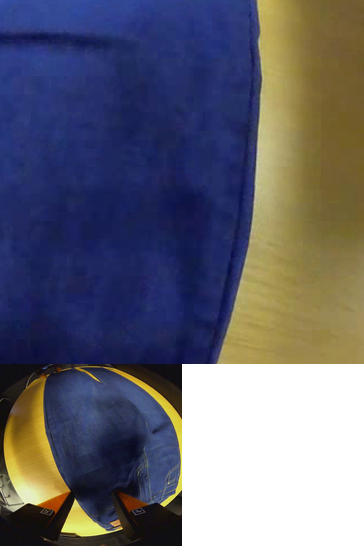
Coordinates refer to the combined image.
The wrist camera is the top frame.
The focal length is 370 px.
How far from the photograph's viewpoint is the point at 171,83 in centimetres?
18.4

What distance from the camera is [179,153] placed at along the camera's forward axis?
0.17 meters

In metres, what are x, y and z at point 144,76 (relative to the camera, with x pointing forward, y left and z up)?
(0.184, 0.017, 0.064)

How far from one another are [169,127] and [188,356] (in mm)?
115

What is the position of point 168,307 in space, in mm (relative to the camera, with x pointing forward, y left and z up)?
(131, 4, -55)

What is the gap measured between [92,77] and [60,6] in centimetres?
8.1

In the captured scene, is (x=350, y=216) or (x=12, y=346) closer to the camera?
(x=12, y=346)

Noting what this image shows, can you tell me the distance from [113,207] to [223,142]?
2.50 inches

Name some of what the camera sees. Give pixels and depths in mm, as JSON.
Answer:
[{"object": "wooden table", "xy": [348, 180], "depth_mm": 181}, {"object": "jeans", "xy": [66, 215], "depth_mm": 144}]

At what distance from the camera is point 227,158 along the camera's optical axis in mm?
168

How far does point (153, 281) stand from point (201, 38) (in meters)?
0.16

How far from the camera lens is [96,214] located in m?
0.15

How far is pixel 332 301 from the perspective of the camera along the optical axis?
0.483 feet

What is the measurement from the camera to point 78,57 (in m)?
0.18

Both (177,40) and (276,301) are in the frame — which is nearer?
(276,301)

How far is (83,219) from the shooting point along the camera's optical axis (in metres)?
0.14

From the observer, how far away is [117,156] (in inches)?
6.32
